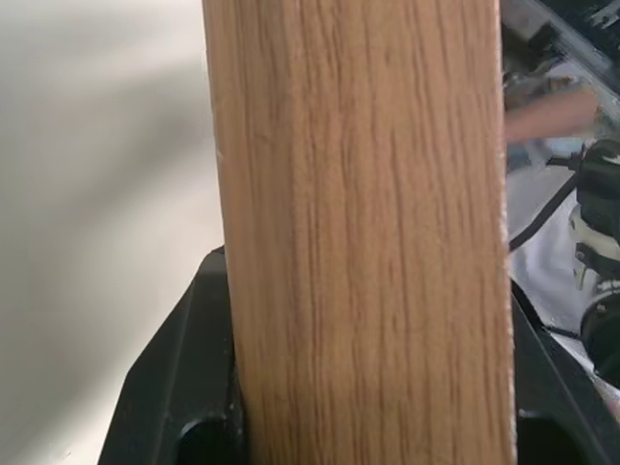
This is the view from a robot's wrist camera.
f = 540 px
1. What depth would a depth sensor at the camera report for the point at 248,299?
Depth: 6.1 centimeters.
2. Measure the straight-line distance from the point at 419,300 to the point at 290,285.
Looks like 1.4 centimeters.
3. How far from the camera would you say the point at 597,393 is?
About 6.9 centimeters.
